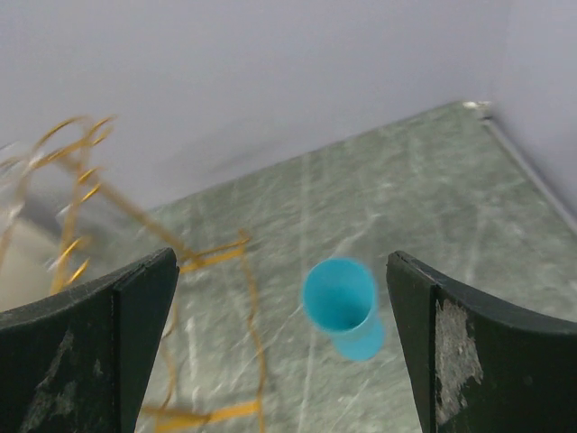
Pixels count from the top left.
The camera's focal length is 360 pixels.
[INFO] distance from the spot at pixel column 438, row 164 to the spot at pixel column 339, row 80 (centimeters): 22.9
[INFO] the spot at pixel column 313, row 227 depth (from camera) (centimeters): 62.9
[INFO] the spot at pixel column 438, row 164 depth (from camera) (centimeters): 63.0
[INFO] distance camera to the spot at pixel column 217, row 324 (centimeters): 57.9
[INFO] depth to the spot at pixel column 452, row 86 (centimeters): 66.4
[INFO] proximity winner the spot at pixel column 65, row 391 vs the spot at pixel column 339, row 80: spot at pixel column 65, row 391
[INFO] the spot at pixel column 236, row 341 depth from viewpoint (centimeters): 55.5
